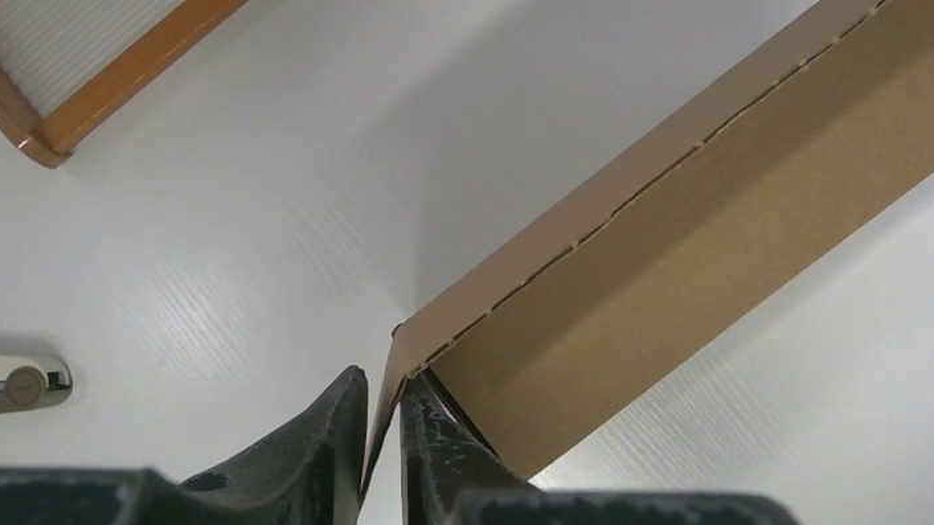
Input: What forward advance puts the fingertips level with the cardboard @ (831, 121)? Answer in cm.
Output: About 6.6 cm along the axis.
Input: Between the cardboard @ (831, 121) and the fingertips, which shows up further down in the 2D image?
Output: In the 2D image, the fingertips appear further down.
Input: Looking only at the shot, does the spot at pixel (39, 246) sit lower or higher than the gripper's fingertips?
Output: In the shot, the spot at pixel (39, 246) appears higher than the gripper's fingertips.
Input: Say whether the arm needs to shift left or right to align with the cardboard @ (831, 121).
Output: Easy: right.
